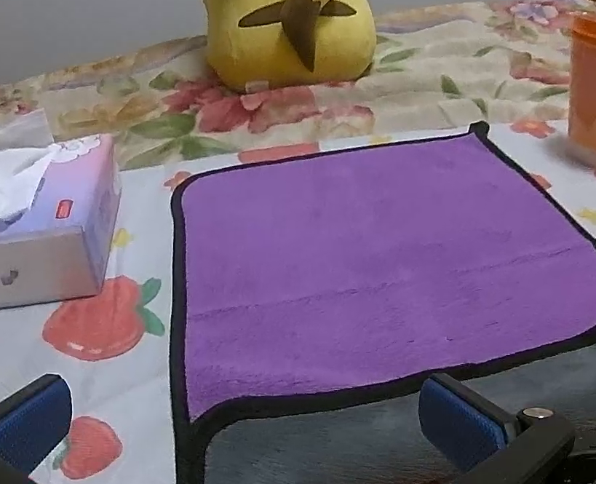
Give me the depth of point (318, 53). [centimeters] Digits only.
67.9
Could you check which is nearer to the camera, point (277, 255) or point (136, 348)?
point (136, 348)
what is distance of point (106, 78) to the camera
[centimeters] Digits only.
85.7
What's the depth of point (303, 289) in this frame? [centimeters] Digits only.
33.7
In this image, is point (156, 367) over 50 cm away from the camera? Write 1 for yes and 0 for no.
0
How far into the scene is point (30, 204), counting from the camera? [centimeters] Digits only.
33.3
